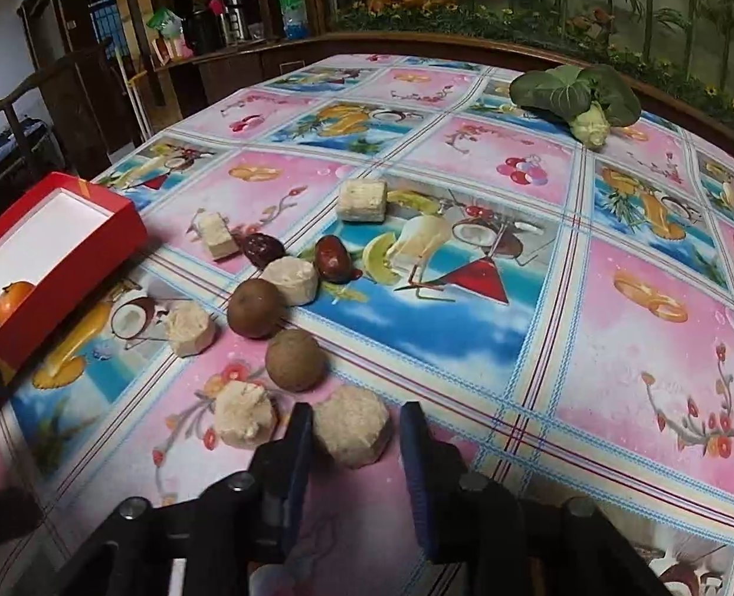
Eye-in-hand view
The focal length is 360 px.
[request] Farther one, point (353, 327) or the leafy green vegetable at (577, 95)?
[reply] The leafy green vegetable at (577, 95).
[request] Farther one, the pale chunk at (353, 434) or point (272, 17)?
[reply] Point (272, 17).
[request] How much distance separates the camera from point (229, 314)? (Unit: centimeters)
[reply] 14.9 centimeters.
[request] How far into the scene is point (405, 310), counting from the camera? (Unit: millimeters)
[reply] 164 millimeters.
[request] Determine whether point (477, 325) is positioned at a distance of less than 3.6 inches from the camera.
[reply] Nope.
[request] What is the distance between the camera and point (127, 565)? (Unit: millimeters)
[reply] 43 millimeters.
